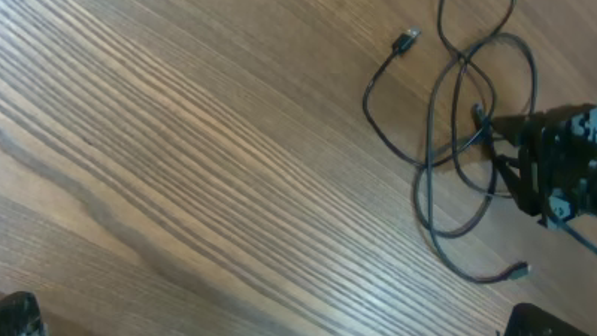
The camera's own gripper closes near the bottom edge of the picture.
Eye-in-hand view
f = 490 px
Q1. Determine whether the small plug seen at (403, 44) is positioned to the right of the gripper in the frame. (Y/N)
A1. Y

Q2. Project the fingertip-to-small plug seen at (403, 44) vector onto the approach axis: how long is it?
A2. Approx. 399mm

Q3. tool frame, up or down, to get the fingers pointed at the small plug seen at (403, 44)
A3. Down

